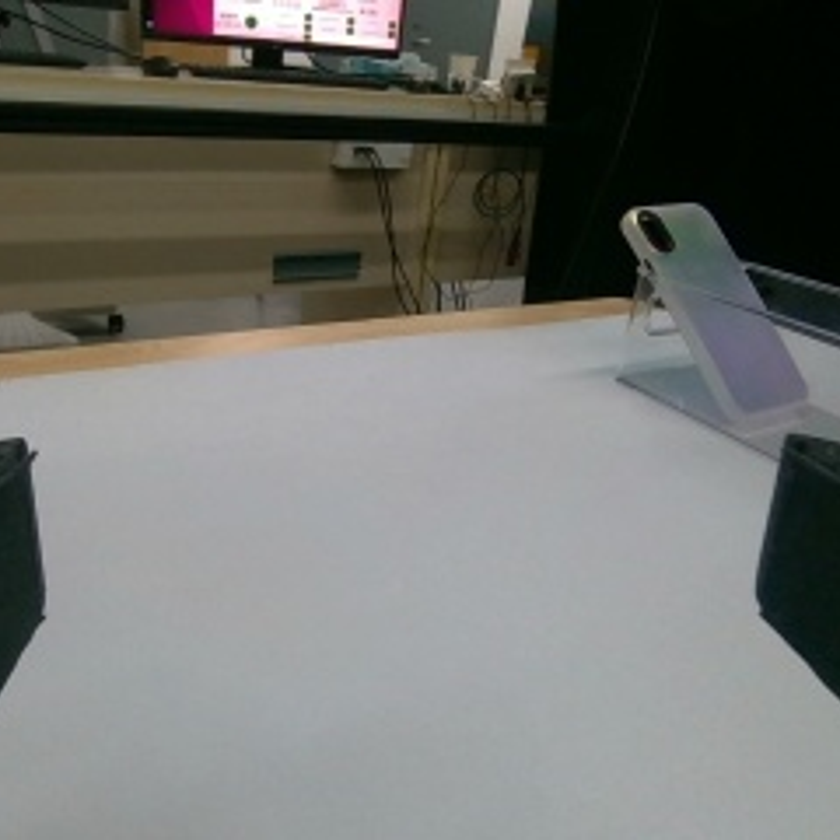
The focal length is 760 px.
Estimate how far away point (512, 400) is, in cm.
44.5
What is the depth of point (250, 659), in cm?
23.9
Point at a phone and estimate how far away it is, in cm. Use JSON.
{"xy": [673, 236], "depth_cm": 46.4}
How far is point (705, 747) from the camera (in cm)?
21.8
